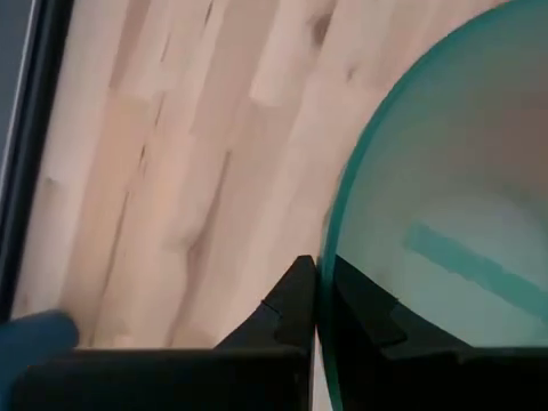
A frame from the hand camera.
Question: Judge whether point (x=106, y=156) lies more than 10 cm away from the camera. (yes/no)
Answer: yes

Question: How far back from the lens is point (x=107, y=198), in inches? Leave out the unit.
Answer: 14.2

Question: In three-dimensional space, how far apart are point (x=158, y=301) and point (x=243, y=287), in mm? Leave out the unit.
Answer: 91

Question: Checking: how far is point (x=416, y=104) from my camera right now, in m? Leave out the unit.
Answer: 0.131

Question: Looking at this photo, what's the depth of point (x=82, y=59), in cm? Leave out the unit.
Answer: 34.6

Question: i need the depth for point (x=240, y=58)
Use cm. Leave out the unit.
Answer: 31.2

